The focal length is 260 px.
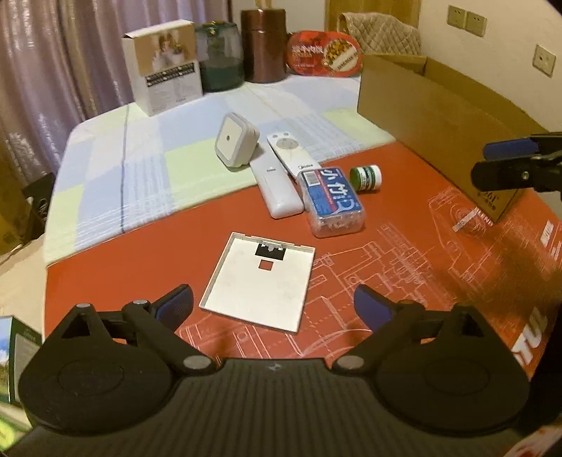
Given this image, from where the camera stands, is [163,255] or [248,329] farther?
[163,255]

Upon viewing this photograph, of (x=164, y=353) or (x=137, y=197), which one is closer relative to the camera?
(x=164, y=353)

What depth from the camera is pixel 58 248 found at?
0.259 m

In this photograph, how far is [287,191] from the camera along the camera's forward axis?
30.1cm

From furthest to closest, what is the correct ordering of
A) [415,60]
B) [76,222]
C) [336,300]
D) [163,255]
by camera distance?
1. [415,60]
2. [76,222]
3. [163,255]
4. [336,300]

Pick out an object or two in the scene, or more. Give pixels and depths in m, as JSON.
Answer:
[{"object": "red mat", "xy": [140, 253], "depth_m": 0.262}, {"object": "checked cloth", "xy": [140, 158], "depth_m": 0.377}, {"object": "flat white panel", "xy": [258, 281], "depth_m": 0.240}, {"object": "white plug adapter", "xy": [234, 140], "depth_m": 0.328}]

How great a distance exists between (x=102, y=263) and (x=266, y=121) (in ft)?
1.146

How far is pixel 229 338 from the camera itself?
204mm

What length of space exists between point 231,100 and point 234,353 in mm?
489

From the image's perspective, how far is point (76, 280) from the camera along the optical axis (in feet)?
0.771

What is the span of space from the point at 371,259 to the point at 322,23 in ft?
2.507

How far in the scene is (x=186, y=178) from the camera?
34.3cm

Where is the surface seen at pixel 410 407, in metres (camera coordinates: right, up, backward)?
(0.029, -0.039, -0.040)

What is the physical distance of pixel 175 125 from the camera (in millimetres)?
445

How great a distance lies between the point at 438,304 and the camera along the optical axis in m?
0.215

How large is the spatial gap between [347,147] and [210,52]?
367 millimetres

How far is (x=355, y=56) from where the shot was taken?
1.913ft

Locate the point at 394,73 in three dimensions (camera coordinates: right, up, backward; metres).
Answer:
(0.195, 0.243, -0.343)
